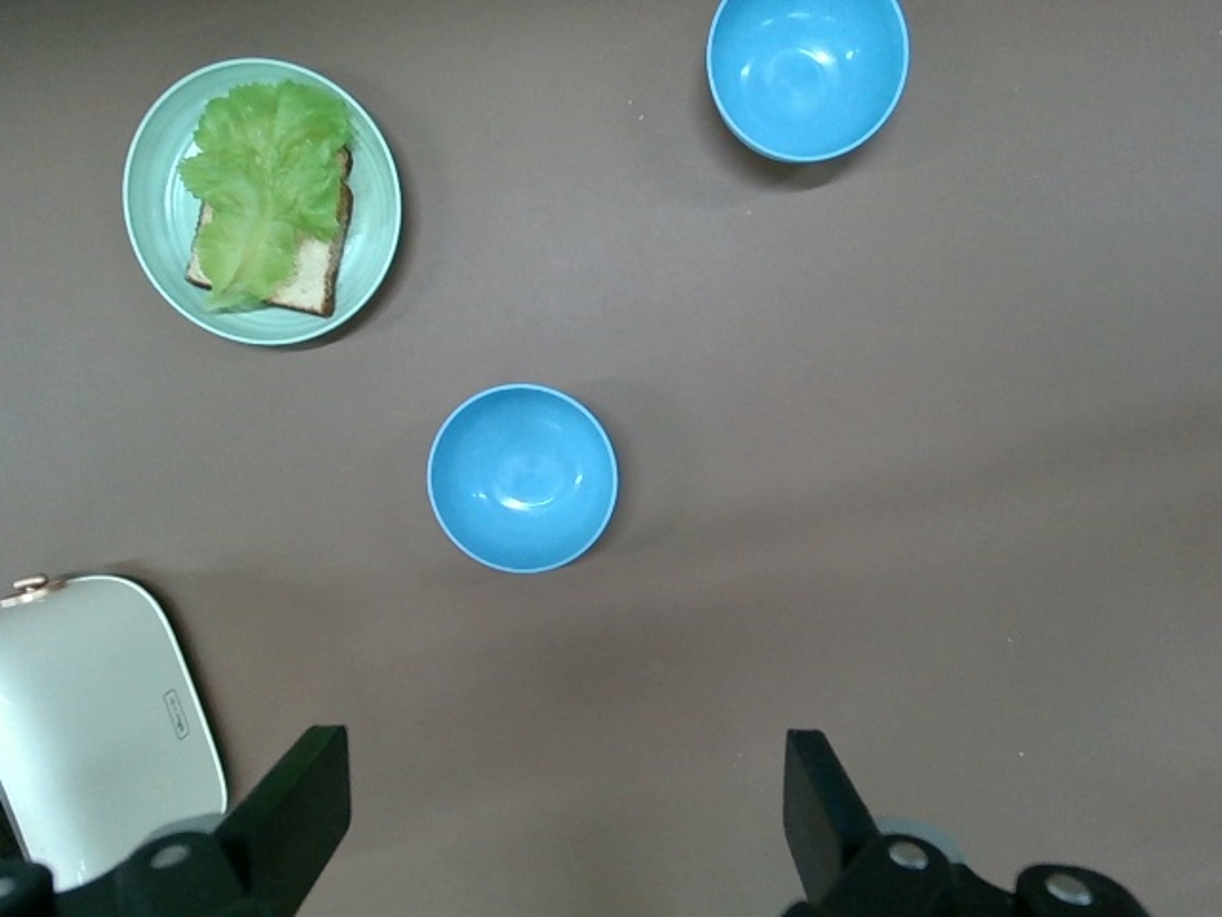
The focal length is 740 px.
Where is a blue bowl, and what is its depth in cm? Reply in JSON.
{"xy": [524, 478], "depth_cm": 57.0}
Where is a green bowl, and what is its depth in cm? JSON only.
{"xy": [159, 205], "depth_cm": 55.0}
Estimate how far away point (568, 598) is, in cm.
59.2
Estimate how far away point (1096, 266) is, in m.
0.557
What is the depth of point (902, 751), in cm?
60.4
